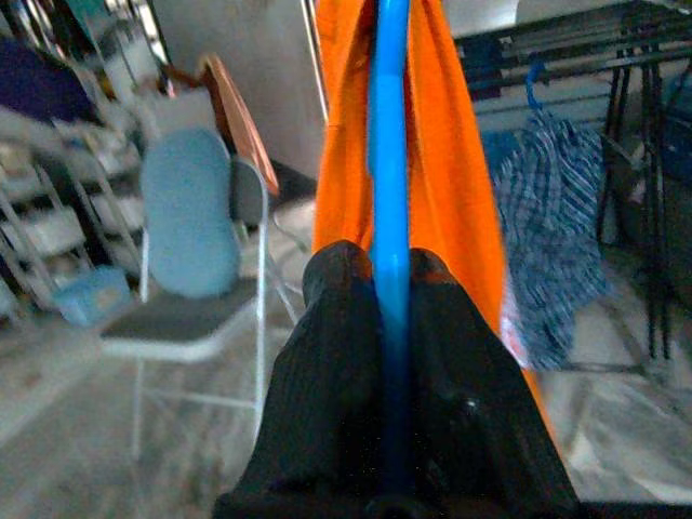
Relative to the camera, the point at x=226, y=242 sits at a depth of 1.088 m.
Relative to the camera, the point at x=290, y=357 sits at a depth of 0.067 m.
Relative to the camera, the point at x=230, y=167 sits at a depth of 1.123 m.
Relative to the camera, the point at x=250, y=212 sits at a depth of 1.107 m.
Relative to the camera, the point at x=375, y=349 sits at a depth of 0.067 m.
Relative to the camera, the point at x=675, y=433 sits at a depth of 0.956 m.
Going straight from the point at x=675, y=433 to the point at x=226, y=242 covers 1.110 m.
